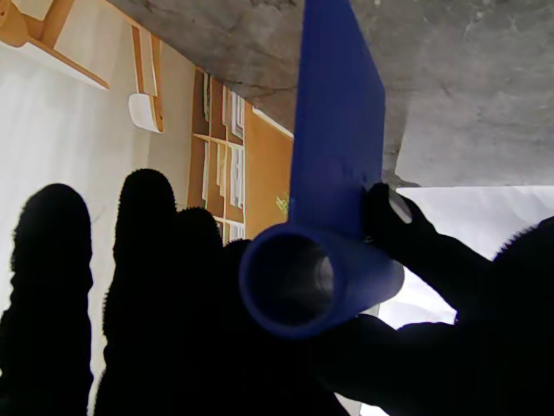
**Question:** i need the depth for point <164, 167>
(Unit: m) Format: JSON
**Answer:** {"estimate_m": 0.484}

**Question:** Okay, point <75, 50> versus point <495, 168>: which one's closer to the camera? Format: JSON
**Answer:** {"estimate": "point <75, 50>"}

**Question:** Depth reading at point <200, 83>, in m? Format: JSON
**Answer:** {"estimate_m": 0.578}

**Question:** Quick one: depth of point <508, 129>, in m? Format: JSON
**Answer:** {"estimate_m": 0.609}

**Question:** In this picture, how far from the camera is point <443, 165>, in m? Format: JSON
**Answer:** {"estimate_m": 0.796}

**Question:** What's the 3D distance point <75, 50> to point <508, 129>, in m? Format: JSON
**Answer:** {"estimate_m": 0.585}

